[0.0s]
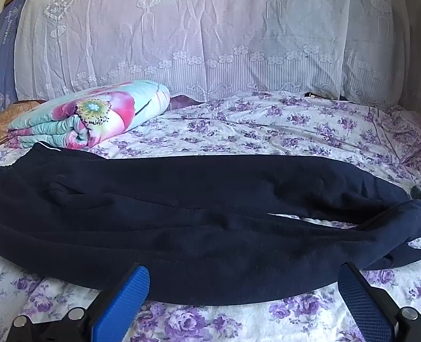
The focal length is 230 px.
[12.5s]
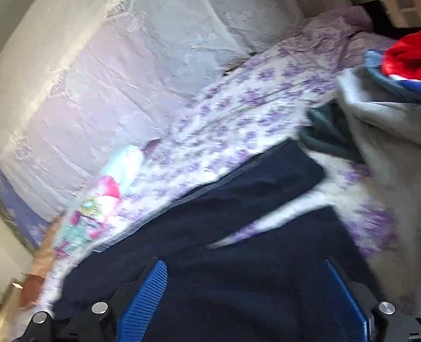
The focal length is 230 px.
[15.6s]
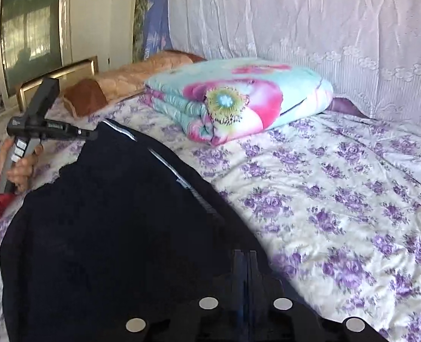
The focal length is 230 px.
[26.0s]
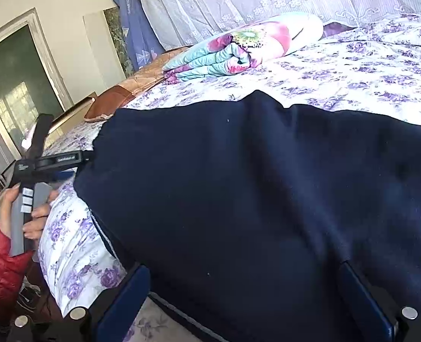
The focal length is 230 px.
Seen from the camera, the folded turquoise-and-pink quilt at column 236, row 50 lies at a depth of 51.8cm.
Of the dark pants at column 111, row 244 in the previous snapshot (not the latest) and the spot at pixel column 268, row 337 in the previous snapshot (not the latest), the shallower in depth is the spot at pixel column 268, row 337 in the previous snapshot (not the latest).
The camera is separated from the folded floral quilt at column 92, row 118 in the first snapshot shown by 45.6cm.
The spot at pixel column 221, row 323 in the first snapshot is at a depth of 13.6cm.
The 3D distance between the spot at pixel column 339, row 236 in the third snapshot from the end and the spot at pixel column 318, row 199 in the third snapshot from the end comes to 6.5cm.
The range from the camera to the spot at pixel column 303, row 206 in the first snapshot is 26.7cm.
